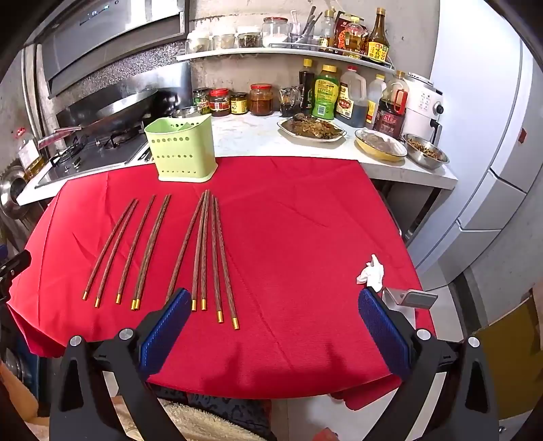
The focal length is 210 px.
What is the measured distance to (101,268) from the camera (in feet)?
0.907

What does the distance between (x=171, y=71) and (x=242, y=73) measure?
0.305m

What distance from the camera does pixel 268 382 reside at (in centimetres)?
20.1

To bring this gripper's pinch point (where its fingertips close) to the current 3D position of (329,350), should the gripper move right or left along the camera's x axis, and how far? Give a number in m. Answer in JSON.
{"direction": "right", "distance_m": 0.069}

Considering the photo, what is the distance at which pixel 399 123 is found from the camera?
0.588 metres

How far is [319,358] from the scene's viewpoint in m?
0.221

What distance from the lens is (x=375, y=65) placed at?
515mm

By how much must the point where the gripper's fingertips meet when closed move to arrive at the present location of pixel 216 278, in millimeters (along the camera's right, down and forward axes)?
(-83, 29, 157)

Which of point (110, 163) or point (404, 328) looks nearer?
point (404, 328)

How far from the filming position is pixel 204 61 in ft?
1.959

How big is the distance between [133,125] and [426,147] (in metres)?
1.106

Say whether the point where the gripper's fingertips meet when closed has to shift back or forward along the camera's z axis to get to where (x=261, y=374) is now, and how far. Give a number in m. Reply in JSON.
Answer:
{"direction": "forward", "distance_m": 0.078}

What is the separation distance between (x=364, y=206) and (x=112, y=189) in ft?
2.003

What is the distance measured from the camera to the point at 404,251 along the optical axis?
32.8 centimetres

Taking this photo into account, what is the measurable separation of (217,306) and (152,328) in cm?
20.1

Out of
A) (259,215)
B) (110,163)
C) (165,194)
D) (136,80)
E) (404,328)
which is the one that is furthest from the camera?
(136,80)

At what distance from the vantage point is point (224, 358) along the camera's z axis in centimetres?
21.6

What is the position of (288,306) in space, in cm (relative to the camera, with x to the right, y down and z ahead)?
(2.0, 10.0, 26.7)

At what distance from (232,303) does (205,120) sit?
33.6 cm

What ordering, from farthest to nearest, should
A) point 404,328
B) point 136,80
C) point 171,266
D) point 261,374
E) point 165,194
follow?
point 136,80
point 165,194
point 171,266
point 261,374
point 404,328

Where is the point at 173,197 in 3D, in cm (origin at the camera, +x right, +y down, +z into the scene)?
(-20.9, -7.2, 39.8)

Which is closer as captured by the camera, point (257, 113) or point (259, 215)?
point (259, 215)

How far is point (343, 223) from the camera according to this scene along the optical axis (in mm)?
369

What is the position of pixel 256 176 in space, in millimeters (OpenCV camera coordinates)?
(-40, -123, 449)

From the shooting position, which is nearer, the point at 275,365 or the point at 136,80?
the point at 275,365

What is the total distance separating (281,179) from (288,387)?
38.5 centimetres

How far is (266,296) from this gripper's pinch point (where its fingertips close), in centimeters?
15.5
